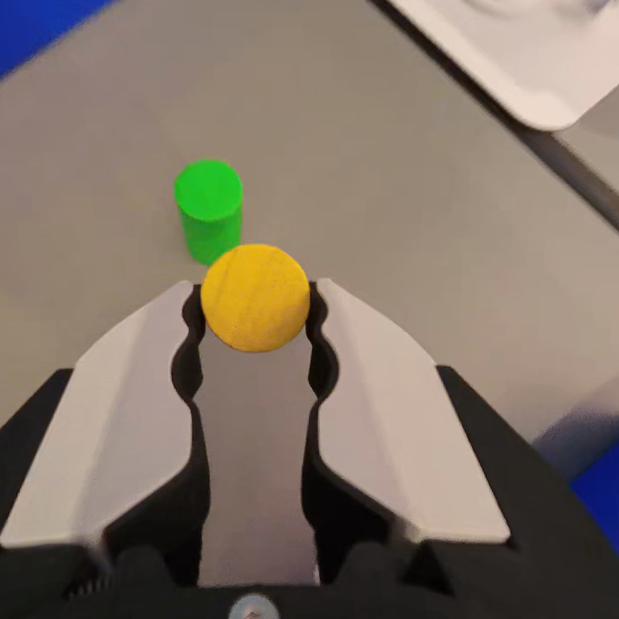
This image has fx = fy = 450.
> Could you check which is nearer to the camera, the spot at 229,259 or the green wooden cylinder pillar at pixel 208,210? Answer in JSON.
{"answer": "spot at 229,259"}
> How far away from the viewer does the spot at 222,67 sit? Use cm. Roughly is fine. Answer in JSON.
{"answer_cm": 29}
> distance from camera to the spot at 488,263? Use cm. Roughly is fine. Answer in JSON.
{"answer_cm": 28}
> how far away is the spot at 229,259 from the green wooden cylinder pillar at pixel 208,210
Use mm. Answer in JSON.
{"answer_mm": 86}
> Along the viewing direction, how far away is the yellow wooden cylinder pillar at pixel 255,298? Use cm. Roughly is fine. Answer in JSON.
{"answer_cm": 12}
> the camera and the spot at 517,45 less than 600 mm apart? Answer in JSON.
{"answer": true}
